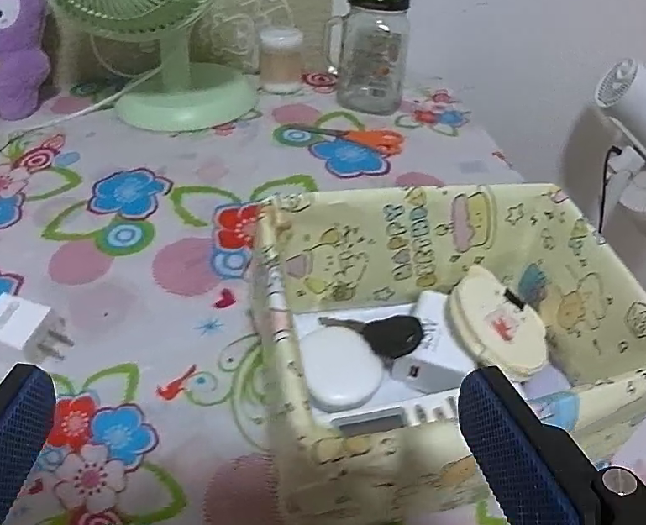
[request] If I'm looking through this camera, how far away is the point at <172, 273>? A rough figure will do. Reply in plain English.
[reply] The point at <172, 273> lies at roughly 37 centimeters from the camera.
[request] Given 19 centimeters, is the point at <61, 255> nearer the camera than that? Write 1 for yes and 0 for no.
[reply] 0
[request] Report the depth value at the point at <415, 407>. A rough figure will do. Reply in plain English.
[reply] In camera coordinates, the point at <415, 407> has a depth of 27 centimeters.
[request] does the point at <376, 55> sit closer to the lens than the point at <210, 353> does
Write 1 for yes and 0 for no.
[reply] 0
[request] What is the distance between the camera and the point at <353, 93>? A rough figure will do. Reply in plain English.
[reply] The distance from the camera to the point at <353, 93> comes out to 58 centimeters.
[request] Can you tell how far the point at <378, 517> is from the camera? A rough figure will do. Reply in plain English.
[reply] Seen from the camera, the point at <378, 517> lies at a depth of 22 centimeters.
